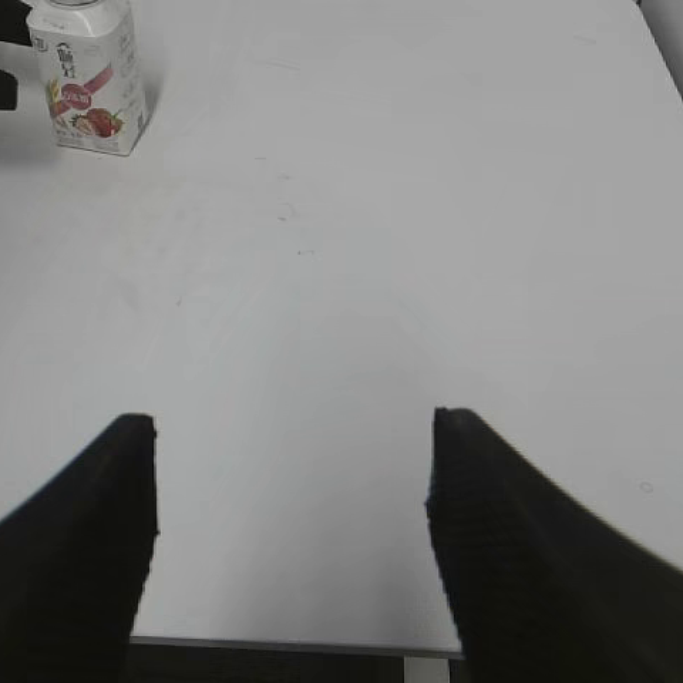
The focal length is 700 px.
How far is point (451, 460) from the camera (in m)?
0.11
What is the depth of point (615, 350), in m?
0.43
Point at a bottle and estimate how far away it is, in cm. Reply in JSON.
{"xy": [97, 78], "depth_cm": 44.7}
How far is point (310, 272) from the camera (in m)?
0.45
